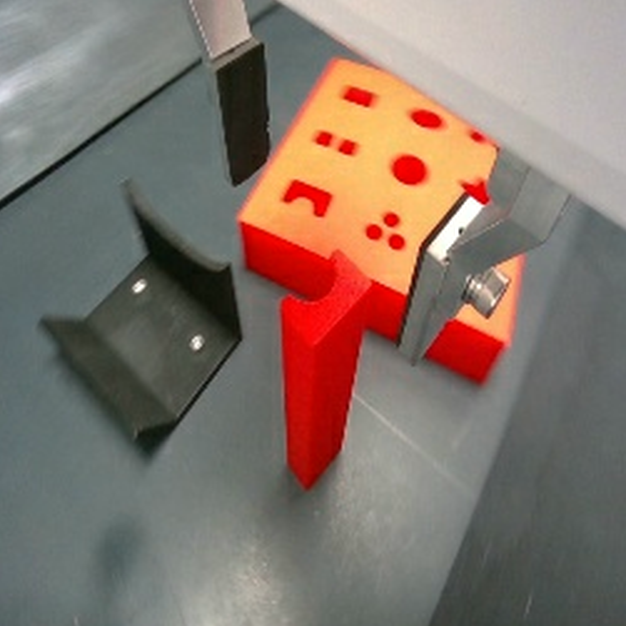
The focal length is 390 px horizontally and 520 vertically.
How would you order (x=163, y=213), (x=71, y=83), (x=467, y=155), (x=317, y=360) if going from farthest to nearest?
(x=71, y=83)
(x=163, y=213)
(x=467, y=155)
(x=317, y=360)

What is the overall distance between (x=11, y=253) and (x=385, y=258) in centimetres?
36.5

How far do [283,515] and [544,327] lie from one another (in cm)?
26.2

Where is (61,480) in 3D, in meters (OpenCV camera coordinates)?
(-0.187, 0.093, 0.281)

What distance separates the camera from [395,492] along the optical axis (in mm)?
285

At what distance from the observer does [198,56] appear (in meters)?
0.53

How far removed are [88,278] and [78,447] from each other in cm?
13.2

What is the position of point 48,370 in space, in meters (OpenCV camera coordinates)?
(-0.223, 0.036, 0.321)

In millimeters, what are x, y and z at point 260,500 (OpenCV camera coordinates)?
(-38, 102, 280)

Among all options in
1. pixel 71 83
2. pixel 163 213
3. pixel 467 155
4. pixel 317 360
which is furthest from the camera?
pixel 71 83

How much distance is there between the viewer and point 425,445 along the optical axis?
30.2 centimetres

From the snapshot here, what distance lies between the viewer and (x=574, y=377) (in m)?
0.29

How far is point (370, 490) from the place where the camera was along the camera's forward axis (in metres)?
0.29

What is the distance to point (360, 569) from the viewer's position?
0.26m

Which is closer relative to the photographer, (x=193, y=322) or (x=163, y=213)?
(x=193, y=322)

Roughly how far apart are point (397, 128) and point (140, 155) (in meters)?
0.29

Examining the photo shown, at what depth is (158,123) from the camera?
477 millimetres

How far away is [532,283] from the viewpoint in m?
0.38

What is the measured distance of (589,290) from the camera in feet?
1.10

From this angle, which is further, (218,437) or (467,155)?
(467,155)

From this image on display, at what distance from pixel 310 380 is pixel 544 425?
0.20 m

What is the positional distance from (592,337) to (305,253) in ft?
0.75

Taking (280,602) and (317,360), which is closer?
(317,360)
